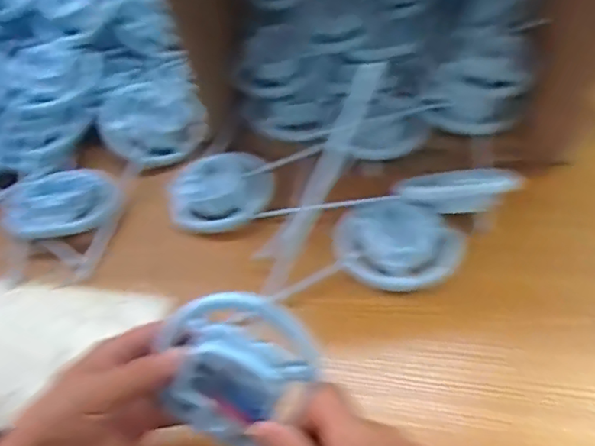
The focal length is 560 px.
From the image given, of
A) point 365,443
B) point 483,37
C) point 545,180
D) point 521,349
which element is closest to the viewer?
point 365,443

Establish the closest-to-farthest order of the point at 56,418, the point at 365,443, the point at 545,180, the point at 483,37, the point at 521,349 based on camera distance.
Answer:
the point at 365,443 < the point at 56,418 < the point at 521,349 < the point at 545,180 < the point at 483,37

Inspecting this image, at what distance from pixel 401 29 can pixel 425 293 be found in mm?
313

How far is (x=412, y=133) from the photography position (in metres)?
0.598

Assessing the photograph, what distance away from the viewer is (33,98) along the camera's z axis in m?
0.663

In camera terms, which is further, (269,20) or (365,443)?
(269,20)

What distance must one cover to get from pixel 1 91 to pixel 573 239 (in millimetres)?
618

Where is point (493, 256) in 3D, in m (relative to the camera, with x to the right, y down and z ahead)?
(0.174, 0.030, 0.503)

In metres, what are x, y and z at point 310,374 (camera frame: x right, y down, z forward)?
(0.008, 0.094, 0.348)

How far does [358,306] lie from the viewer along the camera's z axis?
1.643 feet

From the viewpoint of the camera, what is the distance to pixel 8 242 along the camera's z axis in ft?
1.876

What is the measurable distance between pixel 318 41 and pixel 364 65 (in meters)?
0.059

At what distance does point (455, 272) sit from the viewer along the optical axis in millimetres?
499

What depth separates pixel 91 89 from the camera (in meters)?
0.677

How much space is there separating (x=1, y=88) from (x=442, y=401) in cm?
56.7

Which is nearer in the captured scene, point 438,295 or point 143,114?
point 438,295

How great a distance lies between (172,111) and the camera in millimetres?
675

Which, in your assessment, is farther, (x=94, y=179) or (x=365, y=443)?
(x=94, y=179)

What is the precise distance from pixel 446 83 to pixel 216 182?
0.883 feet

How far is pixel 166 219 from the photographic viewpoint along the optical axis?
0.587 meters

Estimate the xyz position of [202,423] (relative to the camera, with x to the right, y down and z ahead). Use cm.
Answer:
(-6.1, 12.8, 35.7)

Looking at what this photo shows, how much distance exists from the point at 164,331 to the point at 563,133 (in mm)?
468

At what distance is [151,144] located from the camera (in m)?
0.661
